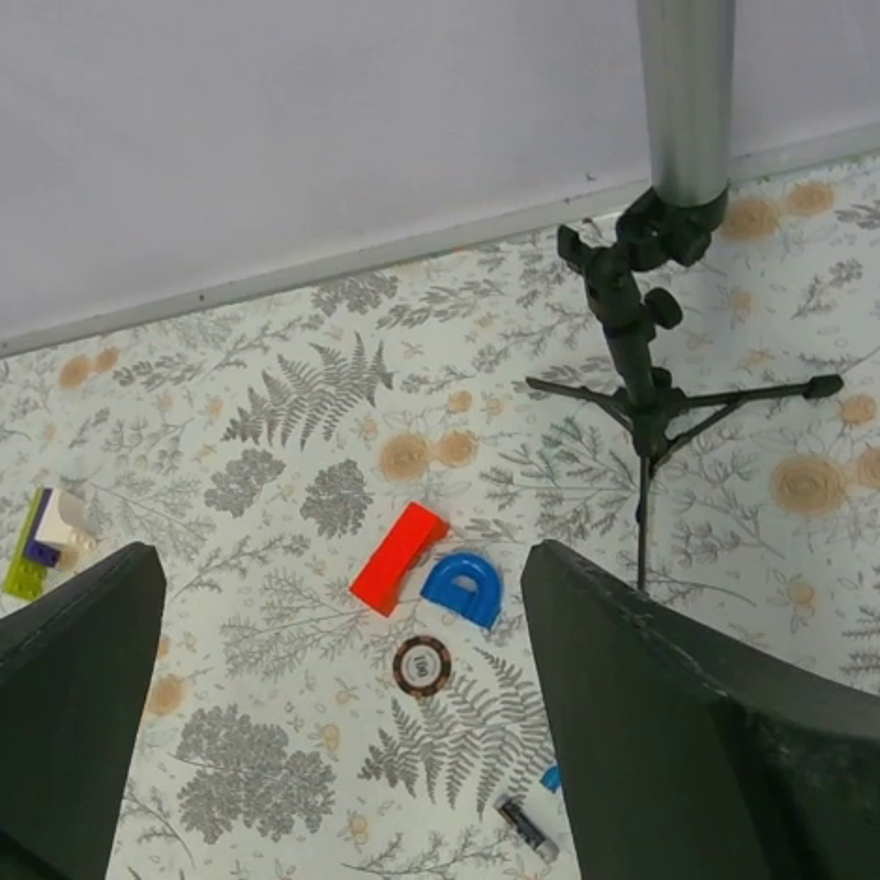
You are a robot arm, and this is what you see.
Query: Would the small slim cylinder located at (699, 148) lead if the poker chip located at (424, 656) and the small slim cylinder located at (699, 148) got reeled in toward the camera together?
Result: Yes
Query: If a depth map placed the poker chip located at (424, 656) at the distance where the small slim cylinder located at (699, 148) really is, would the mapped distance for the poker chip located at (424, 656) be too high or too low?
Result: Too low
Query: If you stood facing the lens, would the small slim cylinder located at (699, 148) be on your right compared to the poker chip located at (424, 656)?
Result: No
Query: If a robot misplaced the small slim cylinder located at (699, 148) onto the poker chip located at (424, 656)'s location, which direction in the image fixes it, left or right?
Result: Right
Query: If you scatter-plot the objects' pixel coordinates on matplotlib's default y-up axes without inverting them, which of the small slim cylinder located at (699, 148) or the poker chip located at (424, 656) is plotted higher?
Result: The poker chip
